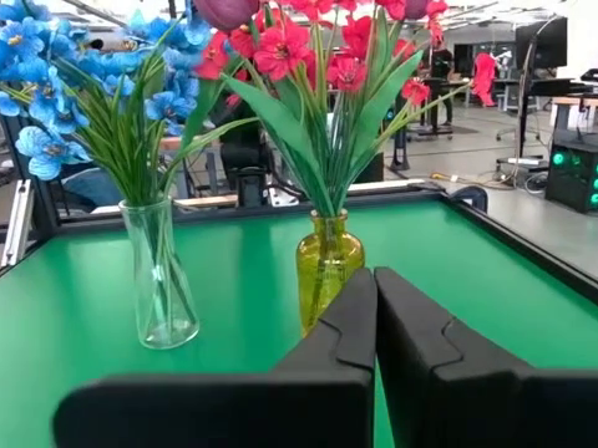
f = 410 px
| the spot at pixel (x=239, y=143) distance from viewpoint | 70 cm |
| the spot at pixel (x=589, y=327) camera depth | 37 cm |
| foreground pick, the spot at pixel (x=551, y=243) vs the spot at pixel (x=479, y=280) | The spot at pixel (x=479, y=280) |
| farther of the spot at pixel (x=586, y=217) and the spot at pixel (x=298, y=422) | The spot at pixel (x=586, y=217) |
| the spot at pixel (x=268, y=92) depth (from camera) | 26 cm |
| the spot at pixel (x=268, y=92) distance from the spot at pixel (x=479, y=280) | 36 cm |
